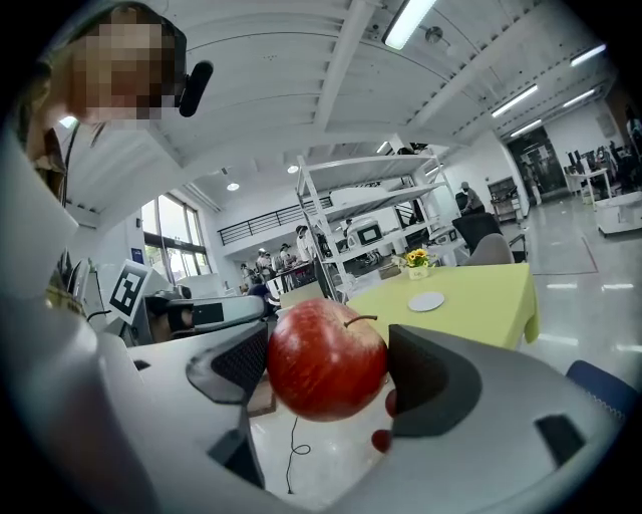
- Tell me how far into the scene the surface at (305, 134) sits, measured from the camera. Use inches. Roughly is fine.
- approximately 70 inches
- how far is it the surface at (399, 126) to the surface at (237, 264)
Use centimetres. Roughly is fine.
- approximately 819 centimetres
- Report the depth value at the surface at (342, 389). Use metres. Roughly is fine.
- approximately 0.07 metres
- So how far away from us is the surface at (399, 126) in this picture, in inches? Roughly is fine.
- approximately 88 inches
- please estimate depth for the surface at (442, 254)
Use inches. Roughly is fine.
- approximately 60 inches
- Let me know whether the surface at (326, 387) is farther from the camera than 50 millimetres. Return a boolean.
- true
